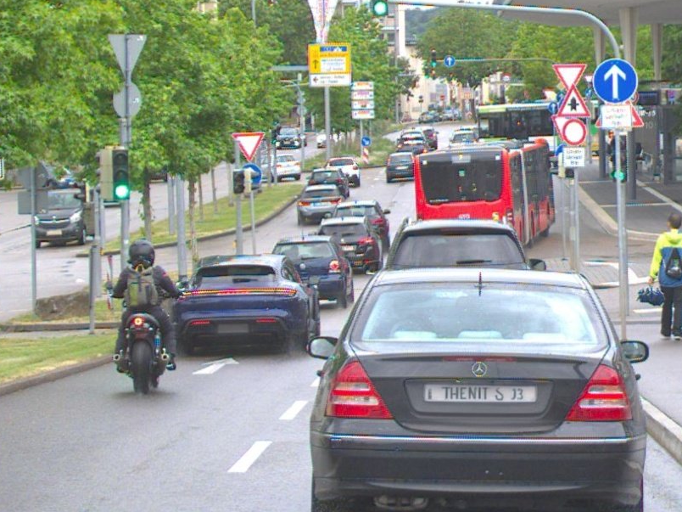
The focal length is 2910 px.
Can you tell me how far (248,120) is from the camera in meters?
64.6

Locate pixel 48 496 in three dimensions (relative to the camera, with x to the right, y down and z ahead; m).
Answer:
(-1.74, 1.42, 17.48)

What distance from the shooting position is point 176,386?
1197 inches

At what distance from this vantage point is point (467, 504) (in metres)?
13.7

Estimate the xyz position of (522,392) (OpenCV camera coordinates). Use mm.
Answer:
(848, 636, 13624)

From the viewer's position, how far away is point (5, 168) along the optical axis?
1640 inches

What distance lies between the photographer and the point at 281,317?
39697mm

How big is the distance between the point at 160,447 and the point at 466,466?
8.01m

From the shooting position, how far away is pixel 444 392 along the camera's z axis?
44.9ft

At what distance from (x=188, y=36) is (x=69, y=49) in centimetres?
1186

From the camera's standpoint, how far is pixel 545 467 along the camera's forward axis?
44.7 feet

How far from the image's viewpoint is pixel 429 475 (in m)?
13.7

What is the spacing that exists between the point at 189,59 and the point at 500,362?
4271 centimetres

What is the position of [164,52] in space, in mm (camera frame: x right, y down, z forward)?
(-2849, -3283, 47510)

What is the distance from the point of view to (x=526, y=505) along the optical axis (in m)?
13.7
